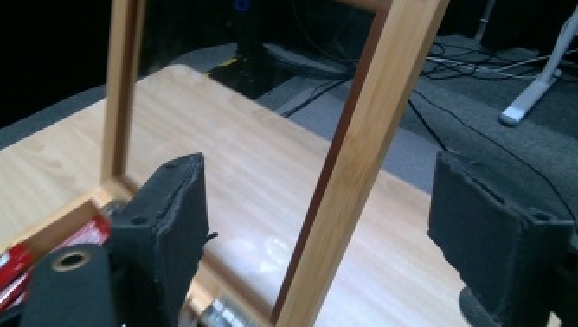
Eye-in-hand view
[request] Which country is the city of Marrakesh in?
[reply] Marrakesh is in Morocco.
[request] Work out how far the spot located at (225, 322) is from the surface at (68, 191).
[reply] 11.2 inches
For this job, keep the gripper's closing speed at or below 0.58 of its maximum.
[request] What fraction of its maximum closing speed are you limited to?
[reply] The closing speed is limited to 0.58 of its maximum.
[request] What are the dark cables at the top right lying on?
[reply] The grey floor
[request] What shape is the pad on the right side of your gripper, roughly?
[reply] Roughly a rectangular block
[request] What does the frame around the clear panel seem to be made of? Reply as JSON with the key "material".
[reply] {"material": "wood"}
